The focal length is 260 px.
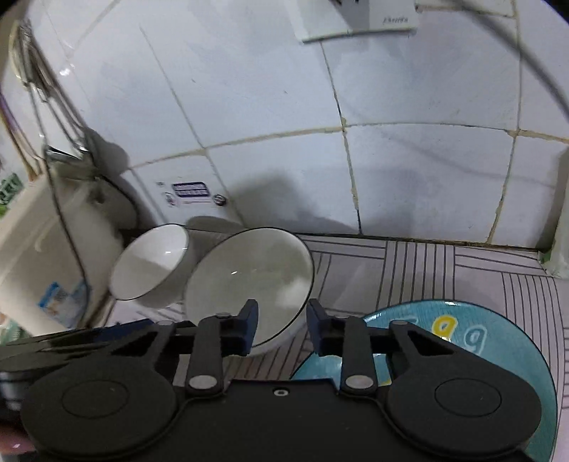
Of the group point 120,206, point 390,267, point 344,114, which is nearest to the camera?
point 344,114

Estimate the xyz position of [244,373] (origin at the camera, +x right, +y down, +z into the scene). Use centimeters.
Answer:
(-3.4, 11.5, 22.1)

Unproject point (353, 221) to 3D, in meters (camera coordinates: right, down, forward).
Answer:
(0.081, -0.028, 0.291)

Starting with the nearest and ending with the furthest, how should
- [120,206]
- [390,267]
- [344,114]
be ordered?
[344,114] < [390,267] < [120,206]

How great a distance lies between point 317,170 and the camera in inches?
10.03

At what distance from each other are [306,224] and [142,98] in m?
0.249

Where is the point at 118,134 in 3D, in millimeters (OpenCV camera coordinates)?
(-224, -154, 293)

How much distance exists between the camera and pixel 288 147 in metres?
0.244

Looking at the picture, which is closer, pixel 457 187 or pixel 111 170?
pixel 457 187

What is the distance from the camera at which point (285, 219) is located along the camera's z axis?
12.91 inches

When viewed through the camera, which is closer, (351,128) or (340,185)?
(351,128)

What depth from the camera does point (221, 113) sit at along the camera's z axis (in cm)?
23.2

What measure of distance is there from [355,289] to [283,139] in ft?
0.513

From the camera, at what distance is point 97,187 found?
13.05 inches

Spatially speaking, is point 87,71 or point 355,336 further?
point 87,71

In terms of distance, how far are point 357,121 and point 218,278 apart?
19.1 centimetres

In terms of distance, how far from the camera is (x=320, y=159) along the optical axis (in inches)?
9.57

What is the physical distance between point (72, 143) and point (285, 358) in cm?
43.4

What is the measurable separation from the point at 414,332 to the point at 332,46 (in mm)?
191

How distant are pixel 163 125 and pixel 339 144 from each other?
198mm

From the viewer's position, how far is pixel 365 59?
0.500 ft

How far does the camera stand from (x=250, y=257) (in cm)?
25.8

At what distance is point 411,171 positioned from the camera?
0.216 meters
